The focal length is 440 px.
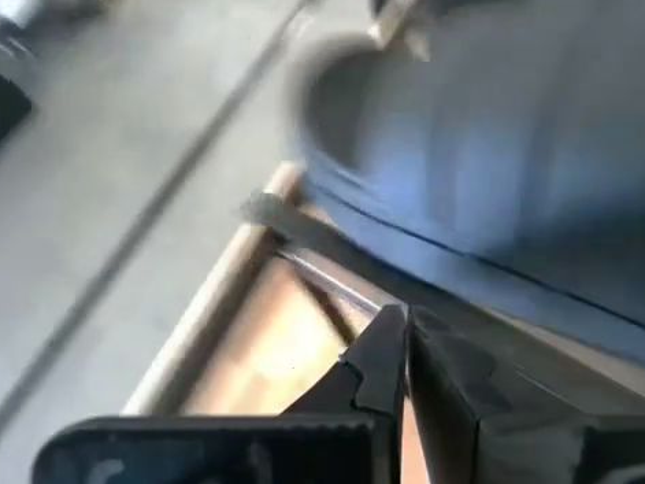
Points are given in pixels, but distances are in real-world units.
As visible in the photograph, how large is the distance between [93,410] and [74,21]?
2.30 metres

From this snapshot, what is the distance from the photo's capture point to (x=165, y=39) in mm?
2320

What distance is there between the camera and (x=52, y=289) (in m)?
1.70

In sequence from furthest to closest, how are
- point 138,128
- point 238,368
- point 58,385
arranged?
point 138,128 > point 58,385 > point 238,368

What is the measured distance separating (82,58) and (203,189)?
4.385ft

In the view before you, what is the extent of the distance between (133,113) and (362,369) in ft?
7.45

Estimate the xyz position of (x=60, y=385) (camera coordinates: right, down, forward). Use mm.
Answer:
(-820, 455, 1465)

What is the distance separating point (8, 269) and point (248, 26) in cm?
146.6

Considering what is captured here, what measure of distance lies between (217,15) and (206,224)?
1.27 meters

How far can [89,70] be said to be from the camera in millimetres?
2374

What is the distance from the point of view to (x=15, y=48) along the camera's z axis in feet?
8.30

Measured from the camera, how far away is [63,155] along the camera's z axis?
2.08m

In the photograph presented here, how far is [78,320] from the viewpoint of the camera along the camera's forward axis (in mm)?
1583

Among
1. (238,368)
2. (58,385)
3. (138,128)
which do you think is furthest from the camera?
(138,128)

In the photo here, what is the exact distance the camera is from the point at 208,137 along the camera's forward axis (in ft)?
6.09

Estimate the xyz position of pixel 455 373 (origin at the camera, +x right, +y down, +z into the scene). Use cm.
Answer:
(2.1, 2.1, 6.8)

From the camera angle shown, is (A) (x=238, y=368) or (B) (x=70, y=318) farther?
(B) (x=70, y=318)

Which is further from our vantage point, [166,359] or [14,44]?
[14,44]

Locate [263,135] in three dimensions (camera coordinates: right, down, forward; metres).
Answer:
(-0.224, -0.415, 1.761)

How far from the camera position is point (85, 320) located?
1574 mm

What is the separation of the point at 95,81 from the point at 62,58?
377 mm

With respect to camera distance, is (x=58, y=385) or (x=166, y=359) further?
(x=58, y=385)

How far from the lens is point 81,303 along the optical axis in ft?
5.31
